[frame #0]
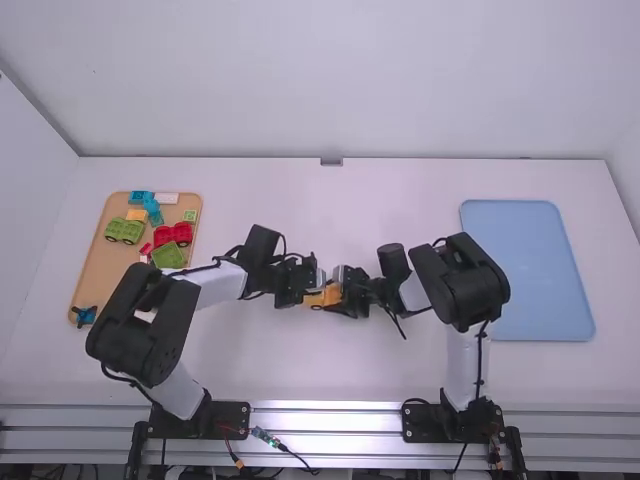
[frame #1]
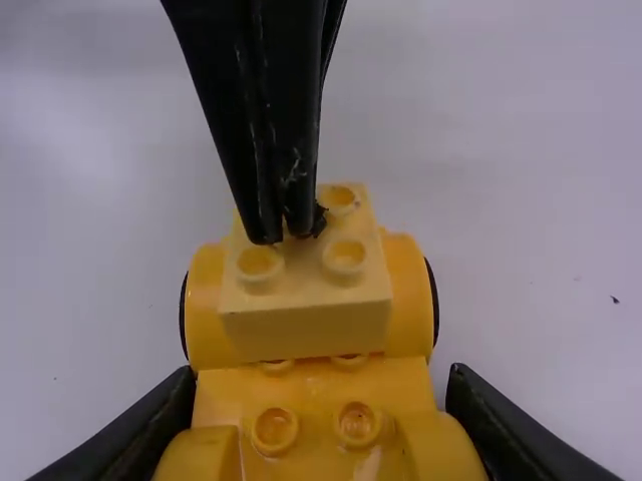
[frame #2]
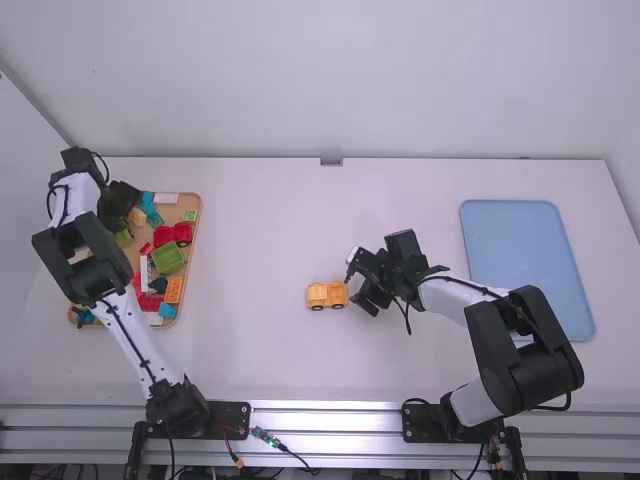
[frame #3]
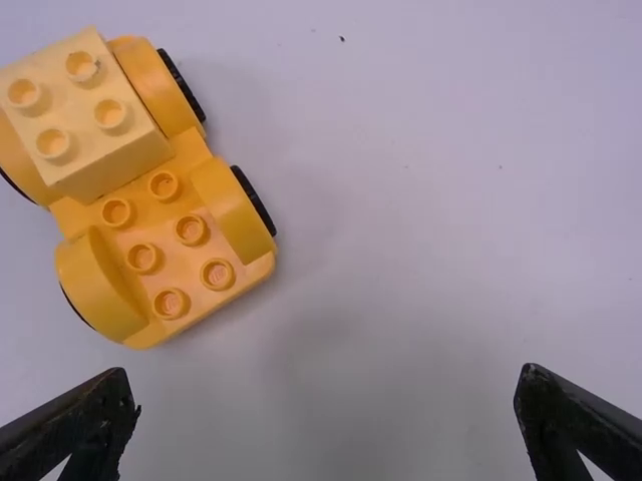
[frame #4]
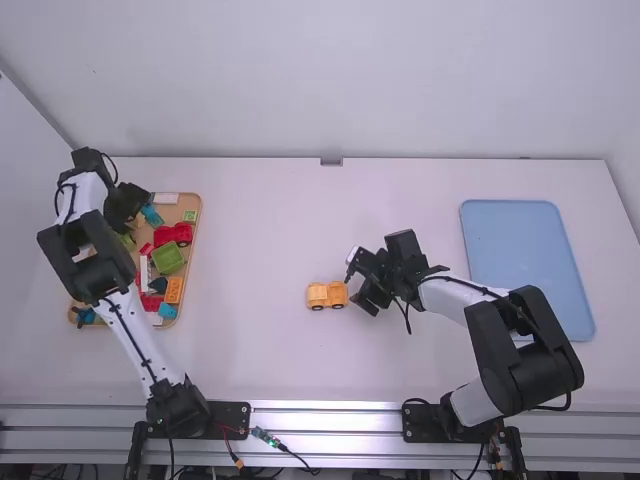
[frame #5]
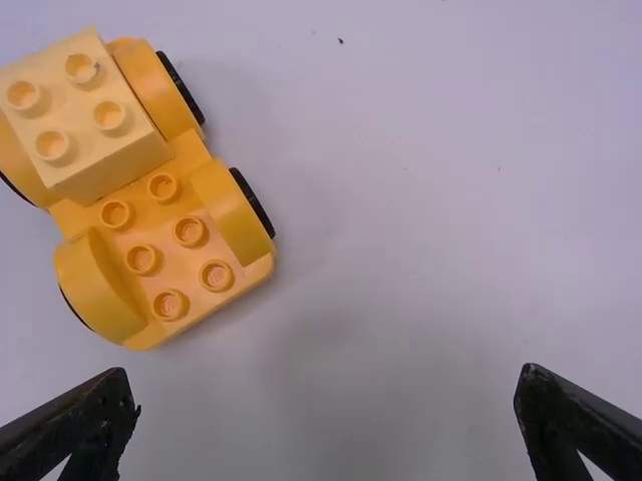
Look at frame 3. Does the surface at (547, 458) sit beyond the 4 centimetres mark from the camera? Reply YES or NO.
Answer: YES
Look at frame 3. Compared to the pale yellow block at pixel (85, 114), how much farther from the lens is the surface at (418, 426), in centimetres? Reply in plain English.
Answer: Approximately 2.7 centimetres.
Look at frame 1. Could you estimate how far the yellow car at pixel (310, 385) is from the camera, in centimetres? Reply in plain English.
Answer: The camera is 8.5 centimetres from the yellow car at pixel (310, 385).
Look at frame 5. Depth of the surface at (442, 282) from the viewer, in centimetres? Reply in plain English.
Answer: About 14.1 centimetres from the camera.
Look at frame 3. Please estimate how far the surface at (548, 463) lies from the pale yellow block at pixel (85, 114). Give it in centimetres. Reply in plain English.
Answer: Roughly 14.0 centimetres in a straight line.
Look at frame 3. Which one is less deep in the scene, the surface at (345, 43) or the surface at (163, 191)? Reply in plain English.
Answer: The surface at (163, 191), by the look of it.
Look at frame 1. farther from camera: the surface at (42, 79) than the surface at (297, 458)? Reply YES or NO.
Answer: YES
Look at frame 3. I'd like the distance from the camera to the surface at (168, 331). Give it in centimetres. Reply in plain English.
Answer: 11.5 centimetres from the camera.
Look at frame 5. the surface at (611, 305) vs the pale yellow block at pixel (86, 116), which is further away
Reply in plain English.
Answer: It would be the surface at (611, 305).
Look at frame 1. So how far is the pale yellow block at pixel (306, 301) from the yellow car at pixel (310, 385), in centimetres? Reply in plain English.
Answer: Best guess: 2.3 centimetres.
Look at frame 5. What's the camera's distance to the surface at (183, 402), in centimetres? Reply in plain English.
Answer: It's roughly 13.0 centimetres from the lens.
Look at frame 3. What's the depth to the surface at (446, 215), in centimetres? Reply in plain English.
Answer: The camera is 14.5 centimetres from the surface at (446, 215).
